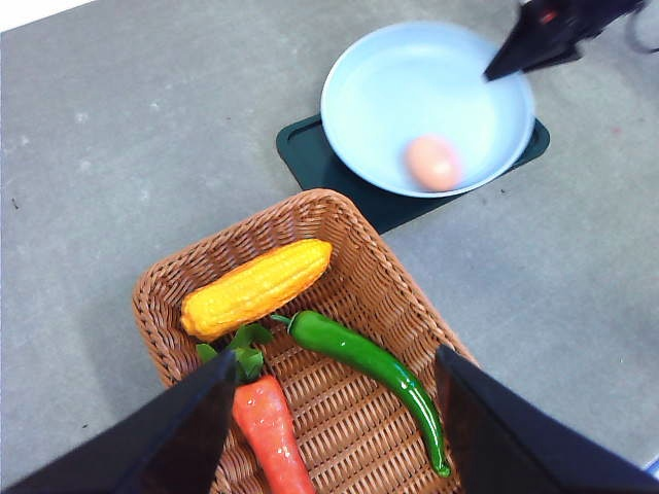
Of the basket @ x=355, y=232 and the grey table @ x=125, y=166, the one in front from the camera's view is the basket.
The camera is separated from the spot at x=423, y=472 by three hundred sixty-two millimetres.
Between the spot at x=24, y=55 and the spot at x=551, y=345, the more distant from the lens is the spot at x=24, y=55.
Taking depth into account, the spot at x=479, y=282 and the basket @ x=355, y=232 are one hundred thirty-four millimetres apart.
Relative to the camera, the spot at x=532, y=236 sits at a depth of four hundred seventy millimetres.
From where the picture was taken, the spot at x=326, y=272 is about four hundred thirty-nine millimetres away.
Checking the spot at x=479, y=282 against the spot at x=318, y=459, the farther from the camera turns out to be the spot at x=479, y=282.
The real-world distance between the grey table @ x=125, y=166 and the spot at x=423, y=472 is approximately four hundred twenty-six millimetres.
